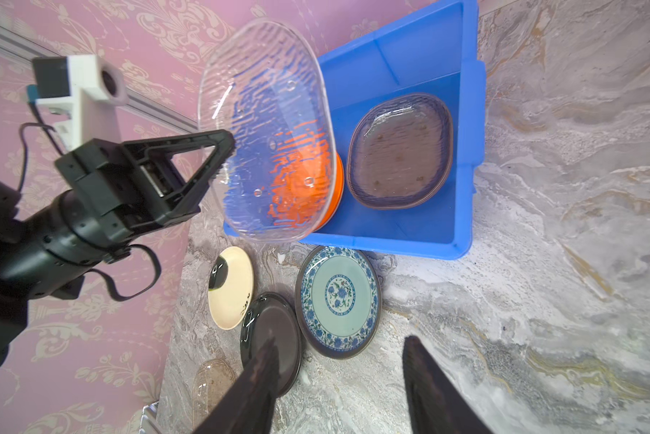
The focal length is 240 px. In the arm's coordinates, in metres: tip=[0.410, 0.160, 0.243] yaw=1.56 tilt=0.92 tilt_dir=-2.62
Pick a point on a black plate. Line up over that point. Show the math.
Black plate: pixel (271, 318)
Spot straight below the gripper: (452, 312)
Offset right in the image ≈ -0.290 m
Offset up in the image ≈ -0.021 m
Image right, in the arm's axes = (cos(yaw), sin(yaw)) = (cos(1.56), sin(1.56)) = (0.011, 1.000)
Image up, in the arm's axes = (-sin(yaw), cos(yaw)) = (-1.000, 0.011)
Move = offset right · image right + offset up · image up = -0.290 · (0.011, 1.000) + (-0.021) · (-1.000, 0.011) = (0.018, -0.290) m
Target = tip + move = (0.410, 0.160) + (0.018, -0.290) = (0.428, -0.130) m
Length of the move = √(0.018² + (-0.290)²) = 0.291 m
Lined up already (within 0.02 m)? 0.291 ≥ 0.02, so no
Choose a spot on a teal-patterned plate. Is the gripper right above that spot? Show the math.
Teal-patterned plate: pixel (338, 290)
Spot straight below the gripper: (452, 312)
Offset right in the image ≈ -0.154 m
Offset up in the image ≈ 0.023 m
Image right, in the arm's axes = (cos(yaw), sin(yaw)) = (cos(1.56), sin(1.56)) = (0.011, 1.000)
Image up, in the arm's axes = (-sin(yaw), cos(yaw)) = (-1.000, 0.011)
Move = offset right · image right + offset up · image up = -0.154 · (0.011, 1.000) + 0.023 · (-1.000, 0.011) = (-0.025, -0.154) m
Target = tip + move = (0.410, 0.160) + (-0.025, -0.154) = (0.385, 0.006) m
Length of the move = √((-0.025)² + (-0.154)²) = 0.156 m
Lined up (within 0.02 m)? 0.156 ≥ 0.02, so no
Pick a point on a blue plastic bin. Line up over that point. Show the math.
Blue plastic bin: pixel (418, 55)
Spot straight below the gripper: (452, 312)
Offset right in the image ≈ 0.007 m, after correcting for the viewing angle (in raw pixels, the point is left of the landing spot)
Offset up in the image ≈ 0.285 m
Image right, in the arm's axes = (cos(yaw), sin(yaw)) = (cos(1.56), sin(1.56)) = (0.011, 1.000)
Image up, in the arm's axes = (-sin(yaw), cos(yaw)) = (-1.000, 0.011)
Move = offset right · image right + offset up · image up = 0.007 · (0.011, 1.000) + 0.285 · (-1.000, 0.011) = (-0.285, 0.010) m
Target = tip + move = (0.410, 0.160) + (-0.285, 0.010) = (0.125, 0.170) m
Length of the move = √((-0.285)² + 0.010²) = 0.285 m
Lined up already (within 0.02 m)? 0.285 ≥ 0.02, so no
